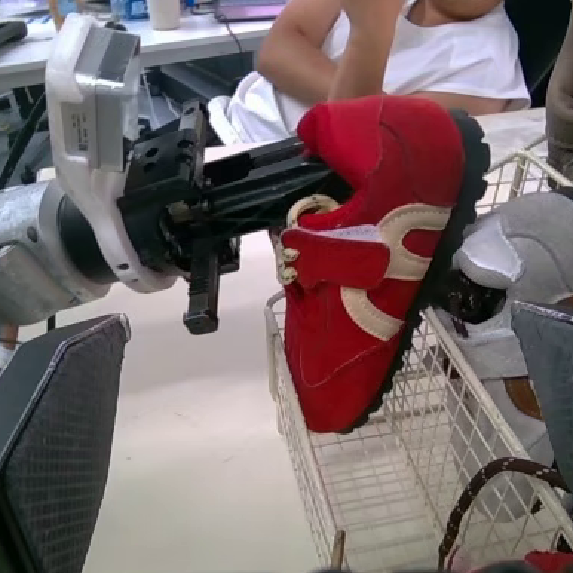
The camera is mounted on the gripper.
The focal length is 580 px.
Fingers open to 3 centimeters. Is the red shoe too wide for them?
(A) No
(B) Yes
B
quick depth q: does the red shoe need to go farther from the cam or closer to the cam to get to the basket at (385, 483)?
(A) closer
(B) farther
B
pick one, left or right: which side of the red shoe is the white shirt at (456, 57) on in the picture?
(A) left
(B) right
B
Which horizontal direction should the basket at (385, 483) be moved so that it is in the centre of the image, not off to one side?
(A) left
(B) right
A
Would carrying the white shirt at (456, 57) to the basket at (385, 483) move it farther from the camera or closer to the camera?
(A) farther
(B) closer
B
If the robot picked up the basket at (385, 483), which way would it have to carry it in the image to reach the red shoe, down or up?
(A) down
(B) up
B
